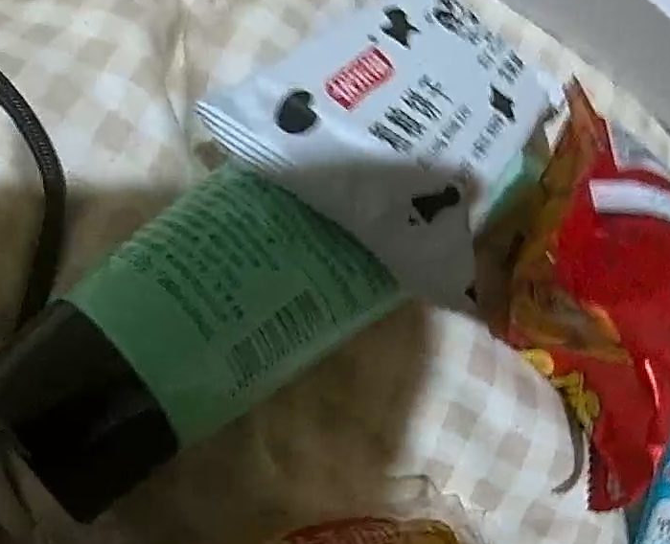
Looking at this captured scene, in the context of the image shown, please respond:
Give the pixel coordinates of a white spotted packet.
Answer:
[397,101]

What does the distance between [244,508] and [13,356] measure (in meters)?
0.05

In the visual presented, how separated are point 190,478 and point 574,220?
106mm

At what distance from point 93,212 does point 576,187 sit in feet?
0.37

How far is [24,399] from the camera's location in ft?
0.28

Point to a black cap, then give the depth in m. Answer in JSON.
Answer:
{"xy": [88, 408], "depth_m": 0.086}

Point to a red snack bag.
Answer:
(617, 311)

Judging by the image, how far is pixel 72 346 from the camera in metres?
0.09

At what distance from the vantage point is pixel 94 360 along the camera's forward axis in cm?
8.8

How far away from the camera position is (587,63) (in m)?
0.20

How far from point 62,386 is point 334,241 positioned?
5.5 cm

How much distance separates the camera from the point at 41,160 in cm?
11.4

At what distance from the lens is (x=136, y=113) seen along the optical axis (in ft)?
0.42

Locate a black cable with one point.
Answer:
(55, 176)

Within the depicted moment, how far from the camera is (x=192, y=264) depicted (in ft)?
0.33

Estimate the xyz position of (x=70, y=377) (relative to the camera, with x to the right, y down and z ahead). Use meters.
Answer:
(-0.042, 0.015, 0.087)

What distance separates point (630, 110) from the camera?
0.669 feet

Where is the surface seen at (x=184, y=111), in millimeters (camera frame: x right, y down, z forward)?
(-34, -39, 132)
